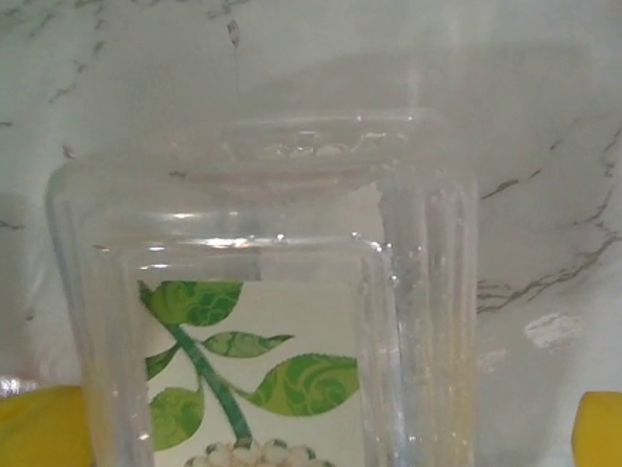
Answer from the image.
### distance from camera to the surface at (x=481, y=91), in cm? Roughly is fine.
About 12cm

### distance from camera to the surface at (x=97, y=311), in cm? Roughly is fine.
About 13cm

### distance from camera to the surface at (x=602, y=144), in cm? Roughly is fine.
About 12cm

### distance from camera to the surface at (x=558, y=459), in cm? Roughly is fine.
About 14cm

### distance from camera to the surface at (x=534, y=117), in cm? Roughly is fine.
About 12cm

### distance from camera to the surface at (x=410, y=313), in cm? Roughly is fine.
About 13cm

